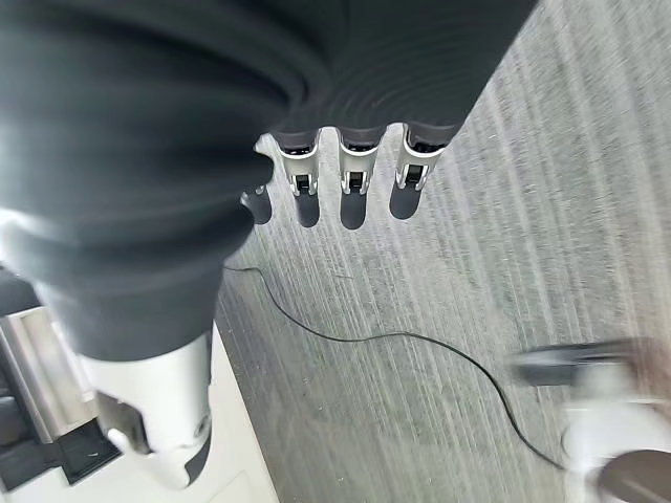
* **pixel 277,321 depth estimate:** 1157 mm
* **distance from pixel 650,42 to pixel 262,383:** 1349 mm
* **range pixel 149,374 to pixel 277,321:** 1102 mm
* **farther-by pixel 262,383 vs pixel 149,374:** 1237 mm
* **pixel 44,355 observed depth:** 756 mm
* **depth at pixel 650,42:** 467 mm
* **camera depth of pixel 584,380:** 638 mm
